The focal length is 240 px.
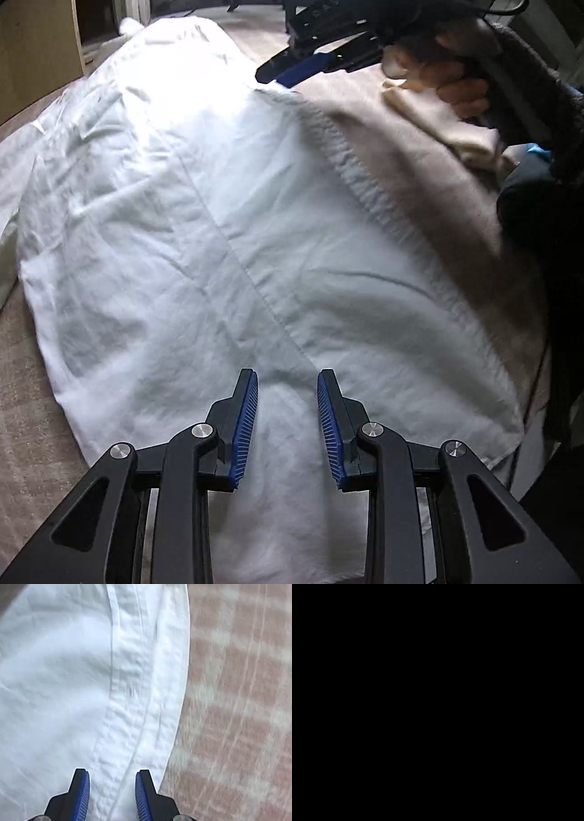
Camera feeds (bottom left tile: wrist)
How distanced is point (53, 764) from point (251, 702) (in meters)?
0.123

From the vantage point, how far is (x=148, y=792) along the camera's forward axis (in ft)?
0.322

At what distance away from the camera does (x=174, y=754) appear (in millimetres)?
142

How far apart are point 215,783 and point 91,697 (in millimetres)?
88

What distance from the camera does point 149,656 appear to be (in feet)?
0.466

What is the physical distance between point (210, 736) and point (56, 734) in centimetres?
9.1

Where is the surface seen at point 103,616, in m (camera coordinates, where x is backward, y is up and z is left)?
(-0.142, 0.054, 0.025)

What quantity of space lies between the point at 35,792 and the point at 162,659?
0.113 metres

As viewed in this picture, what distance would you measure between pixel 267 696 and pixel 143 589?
10.1 cm

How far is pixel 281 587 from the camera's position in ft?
0.489

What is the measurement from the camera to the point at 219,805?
12.3 cm

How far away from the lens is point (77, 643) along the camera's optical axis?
0.457ft

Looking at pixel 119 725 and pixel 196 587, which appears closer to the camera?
pixel 119 725

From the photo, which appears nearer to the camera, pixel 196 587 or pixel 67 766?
pixel 67 766

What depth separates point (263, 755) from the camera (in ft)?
0.404

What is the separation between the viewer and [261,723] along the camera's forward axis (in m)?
0.129

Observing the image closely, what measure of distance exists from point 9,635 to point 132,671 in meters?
0.098

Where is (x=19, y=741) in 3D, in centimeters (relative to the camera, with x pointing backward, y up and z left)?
(-13.5, -2.4, 7.8)

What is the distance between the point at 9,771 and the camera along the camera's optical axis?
0.129 m

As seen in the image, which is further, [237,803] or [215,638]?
[215,638]

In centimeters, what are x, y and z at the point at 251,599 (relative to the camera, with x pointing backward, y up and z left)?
(-15.6, 7.6, -8.1)
